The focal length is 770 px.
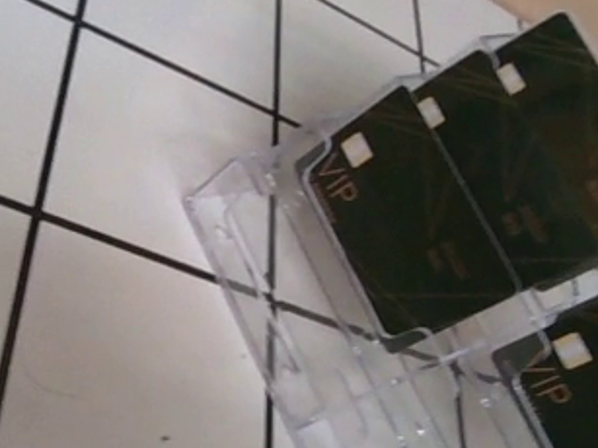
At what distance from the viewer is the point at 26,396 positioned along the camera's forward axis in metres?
0.225

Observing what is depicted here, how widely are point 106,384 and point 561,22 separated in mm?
207

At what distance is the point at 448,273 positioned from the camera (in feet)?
0.946

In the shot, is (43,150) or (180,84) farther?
(180,84)

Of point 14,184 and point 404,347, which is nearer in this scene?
point 14,184

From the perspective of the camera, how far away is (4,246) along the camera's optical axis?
0.809 feet

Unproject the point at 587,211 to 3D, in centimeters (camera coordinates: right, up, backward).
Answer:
(9.8, 0.3, -28.7)

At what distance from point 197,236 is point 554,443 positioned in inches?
5.88

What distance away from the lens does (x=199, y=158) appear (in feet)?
1.062

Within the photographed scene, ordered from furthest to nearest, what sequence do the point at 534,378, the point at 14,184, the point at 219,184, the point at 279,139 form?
1. the point at 279,139
2. the point at 219,184
3. the point at 534,378
4. the point at 14,184

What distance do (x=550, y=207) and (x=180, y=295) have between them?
0.133 m

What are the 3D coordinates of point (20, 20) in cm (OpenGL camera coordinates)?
(-11.0, 8.1, -30.1)

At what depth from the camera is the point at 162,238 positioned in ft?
0.951

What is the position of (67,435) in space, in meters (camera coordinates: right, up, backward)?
(-0.072, -0.065, -0.227)

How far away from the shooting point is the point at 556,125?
11.60 inches

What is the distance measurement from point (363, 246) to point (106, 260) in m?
0.098

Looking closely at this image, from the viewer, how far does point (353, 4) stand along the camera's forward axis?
1.506 feet

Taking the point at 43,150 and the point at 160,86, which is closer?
the point at 43,150

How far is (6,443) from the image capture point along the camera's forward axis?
0.214m

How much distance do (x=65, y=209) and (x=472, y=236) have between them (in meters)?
0.145

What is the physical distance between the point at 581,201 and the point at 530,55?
0.057 meters

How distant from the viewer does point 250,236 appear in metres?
0.317

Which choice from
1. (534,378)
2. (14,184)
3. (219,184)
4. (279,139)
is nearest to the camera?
(14,184)
